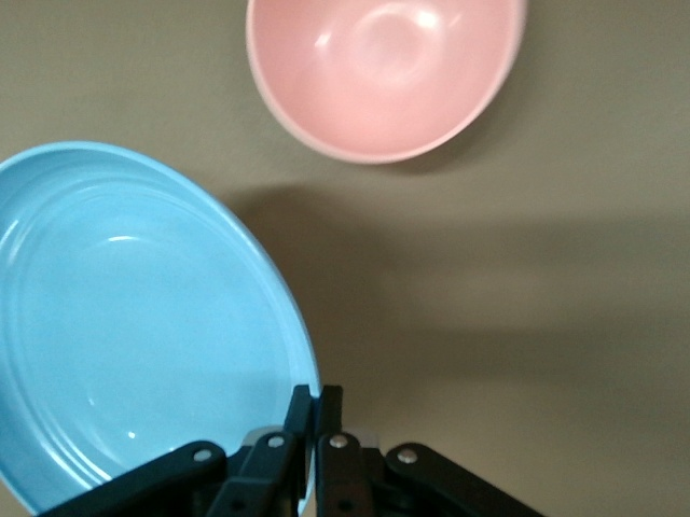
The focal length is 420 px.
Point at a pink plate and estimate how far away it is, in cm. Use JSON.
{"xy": [374, 81], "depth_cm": 24.9}
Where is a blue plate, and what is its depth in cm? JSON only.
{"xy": [154, 338], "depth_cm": 17.3}
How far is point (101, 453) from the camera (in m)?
0.191
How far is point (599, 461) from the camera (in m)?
0.275
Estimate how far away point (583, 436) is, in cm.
27.4
